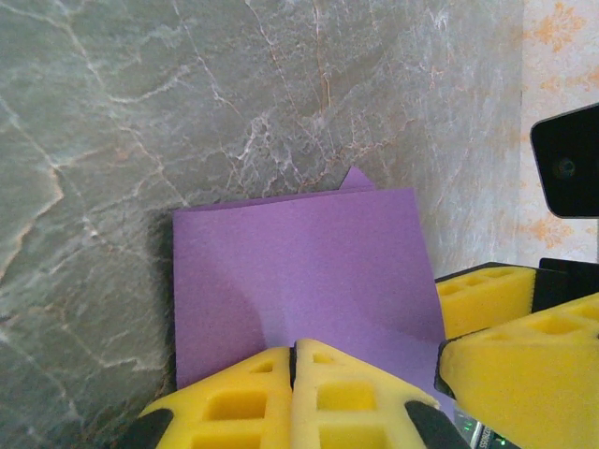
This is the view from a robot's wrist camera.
* **farther from lens, the spot at pixel (144, 61) or the spot at pixel (496, 366):** The spot at pixel (496, 366)
* **farthest of the spot at pixel (206, 181) and the spot at pixel (481, 74):** The spot at pixel (481, 74)
* **the spot at pixel (360, 274) range from camera:** 4.5 inches
